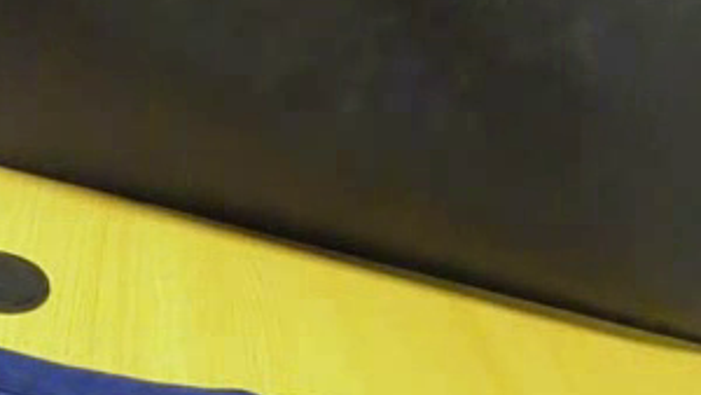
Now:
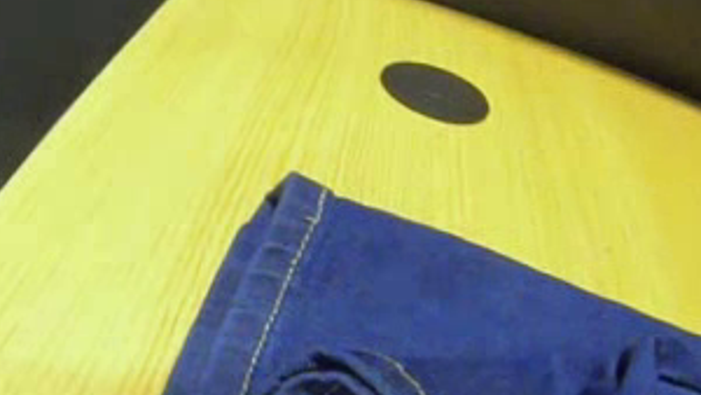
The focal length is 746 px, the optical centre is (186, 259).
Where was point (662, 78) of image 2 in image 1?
[259, 224]
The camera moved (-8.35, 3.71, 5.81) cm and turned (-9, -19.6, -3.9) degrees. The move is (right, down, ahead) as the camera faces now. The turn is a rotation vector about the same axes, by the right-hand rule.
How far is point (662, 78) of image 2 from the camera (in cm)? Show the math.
In image 1: (259, 224)
Lens distortion: too large to triangulate
Depth by eye ≈ 39.8 cm
